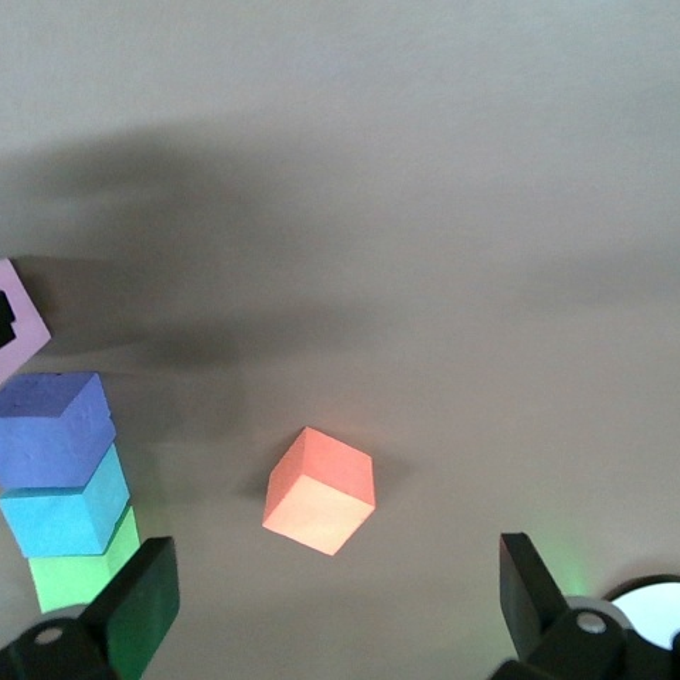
Would you need to slide right to line up with the light blue block at (60, 505)? Yes or no?
No.
Within 3.3 centimetres, is the end effector aimed at the orange block at (319, 490)? Yes or no?
No.
From fingertips to the green block at (81, 578), what's the distance? Measure in cm.
35.1 centimetres in a straight line.
Sideways, where's the dark purple block at (46, 427) compared to the fingertips? Measure in cm.
About 20.0 centimetres to the left, I think.
What is the depth gap between the gripper fingertips and the dark purple block at (46, 427), along the approach direction only? Measure in cm.
About 18.6 centimetres along the axis.
